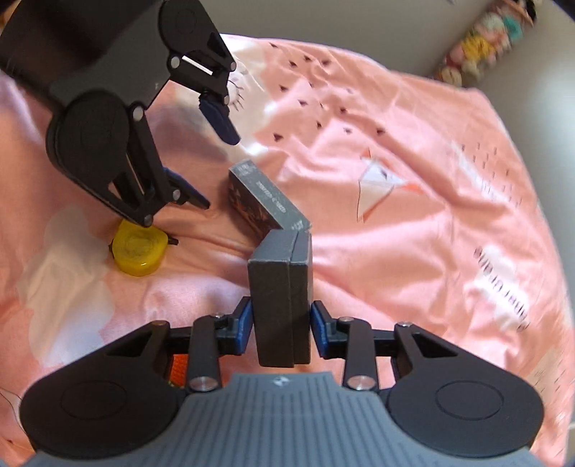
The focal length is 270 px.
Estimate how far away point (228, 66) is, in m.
0.164
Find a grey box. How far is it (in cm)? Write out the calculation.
Pixel: (280, 265)
Edges: (252, 299), (311, 297)
Apparent size = sqrt((311 - 252)**2 + (299 - 297)**2) = 59 px
True size ~ 3.1 cm
Depth = focal length * true size / apparent size = 270 * 3.1 / 59 = 14.2 cm
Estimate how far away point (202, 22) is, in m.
0.124
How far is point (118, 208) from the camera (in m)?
0.124
